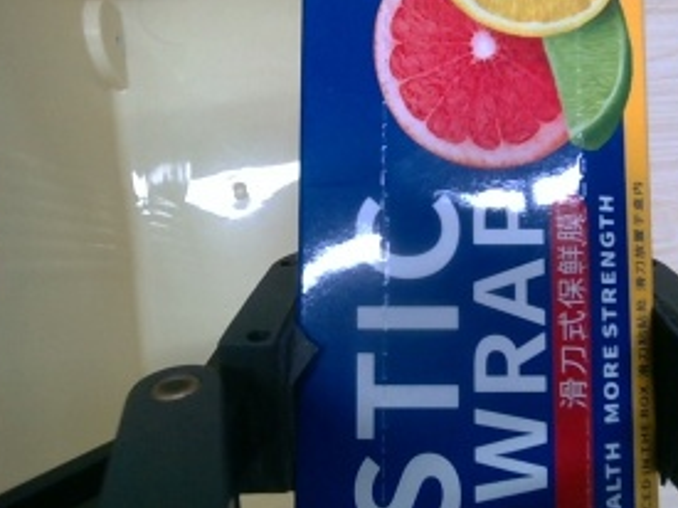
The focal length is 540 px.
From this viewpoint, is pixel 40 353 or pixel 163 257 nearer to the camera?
pixel 40 353

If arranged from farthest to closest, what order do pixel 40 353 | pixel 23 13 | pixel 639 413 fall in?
1. pixel 23 13
2. pixel 40 353
3. pixel 639 413

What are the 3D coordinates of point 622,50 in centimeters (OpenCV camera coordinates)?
(4.4, -3.2, 7.7)

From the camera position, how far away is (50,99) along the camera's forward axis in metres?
0.278

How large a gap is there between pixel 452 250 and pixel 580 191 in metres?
0.022

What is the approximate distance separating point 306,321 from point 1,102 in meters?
0.220

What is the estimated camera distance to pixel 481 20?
0.081m

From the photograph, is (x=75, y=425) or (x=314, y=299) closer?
(x=314, y=299)

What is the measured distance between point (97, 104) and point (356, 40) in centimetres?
28.8

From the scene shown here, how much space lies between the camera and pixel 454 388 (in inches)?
2.99

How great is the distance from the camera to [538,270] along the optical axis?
0.251 feet

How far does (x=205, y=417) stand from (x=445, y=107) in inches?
2.14

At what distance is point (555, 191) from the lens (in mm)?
77

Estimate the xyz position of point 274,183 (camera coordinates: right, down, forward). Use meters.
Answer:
(-0.040, -0.045, 0.353)

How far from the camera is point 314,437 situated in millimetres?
78

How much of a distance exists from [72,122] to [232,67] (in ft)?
0.339

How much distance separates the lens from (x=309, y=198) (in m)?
0.082

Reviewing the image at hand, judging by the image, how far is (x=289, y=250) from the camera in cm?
35.2

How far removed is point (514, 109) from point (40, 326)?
0.230 metres

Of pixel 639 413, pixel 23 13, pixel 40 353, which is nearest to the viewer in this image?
pixel 639 413

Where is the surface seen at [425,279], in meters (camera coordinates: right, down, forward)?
(0.013, 0.004, 0.078)

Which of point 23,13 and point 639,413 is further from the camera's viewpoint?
point 23,13

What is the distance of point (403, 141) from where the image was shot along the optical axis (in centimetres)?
8.1
